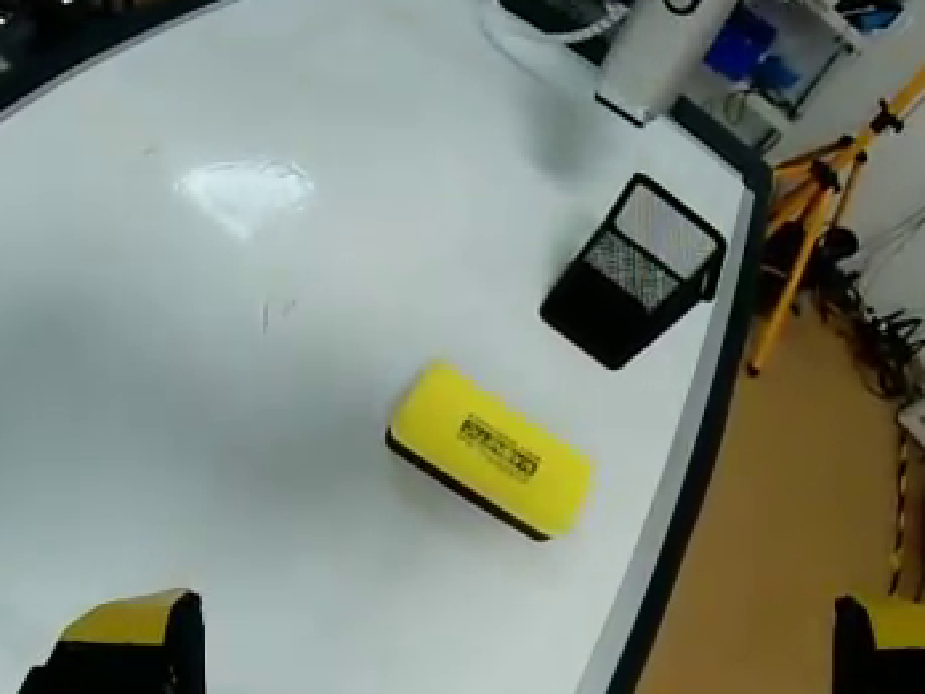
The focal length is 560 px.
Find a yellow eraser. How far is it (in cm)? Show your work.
Position in the image: (455, 429)
Edge pixels: (408, 399), (578, 512)
Size in pixels = sqrt((578 - 408)**2 + (512 - 399)**2) = 204 px
Real size ~ 11.2 cm
Depth = focal length * real size / size in pixels = 560 * 11.2 / 204 = 30.7 cm
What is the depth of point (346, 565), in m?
0.25
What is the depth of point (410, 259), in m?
0.36
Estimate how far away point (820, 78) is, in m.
1.75
